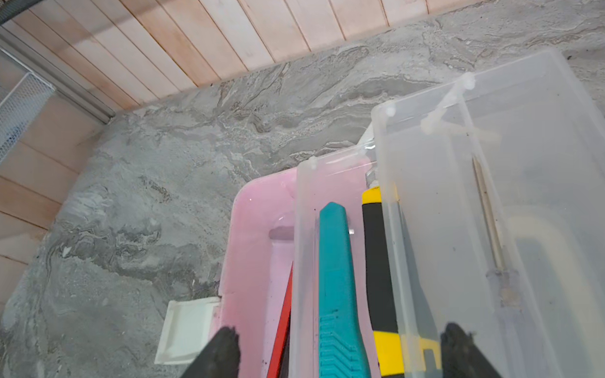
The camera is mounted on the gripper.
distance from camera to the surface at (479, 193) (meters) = 0.184
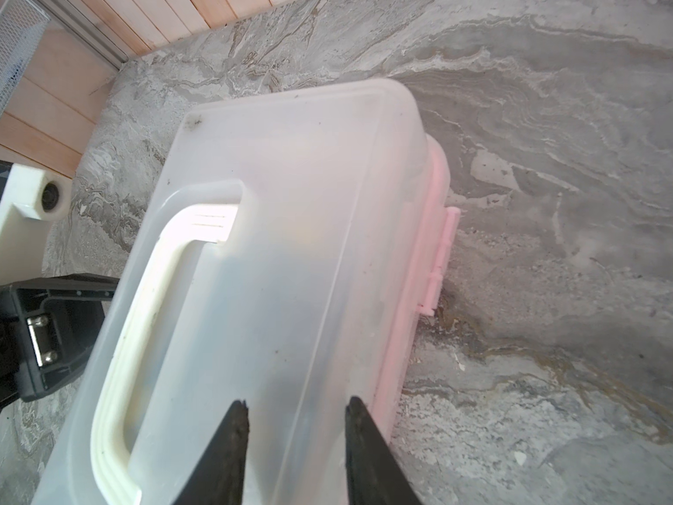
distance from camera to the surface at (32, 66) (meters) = 0.467
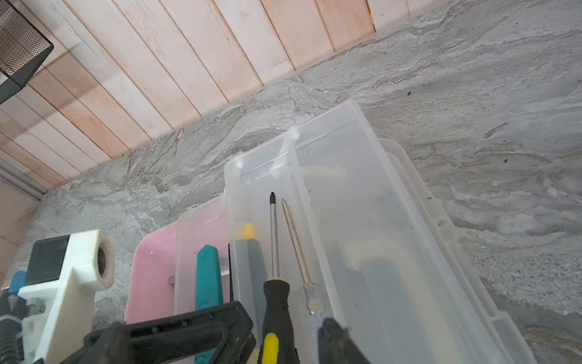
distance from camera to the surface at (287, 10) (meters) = 0.506
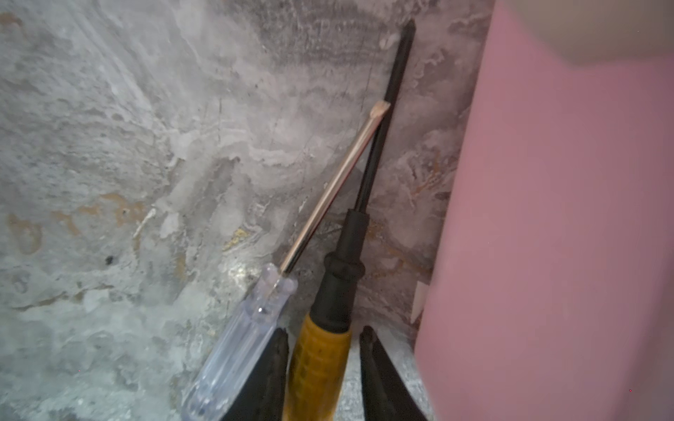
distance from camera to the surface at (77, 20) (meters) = 0.085
